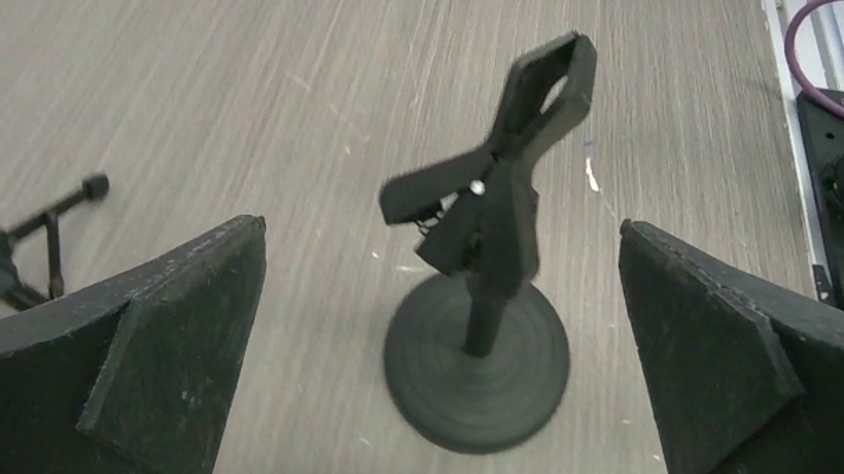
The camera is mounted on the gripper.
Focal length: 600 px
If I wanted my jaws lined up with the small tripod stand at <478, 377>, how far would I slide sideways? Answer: 1.8 cm right.
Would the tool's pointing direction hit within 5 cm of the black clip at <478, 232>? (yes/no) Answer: Yes.
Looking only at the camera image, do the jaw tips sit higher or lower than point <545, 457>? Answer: Higher.
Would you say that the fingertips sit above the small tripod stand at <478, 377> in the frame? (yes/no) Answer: Yes.
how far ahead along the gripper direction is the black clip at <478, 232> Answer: 1.1 cm.
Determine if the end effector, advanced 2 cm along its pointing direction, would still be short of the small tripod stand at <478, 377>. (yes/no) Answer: Yes.
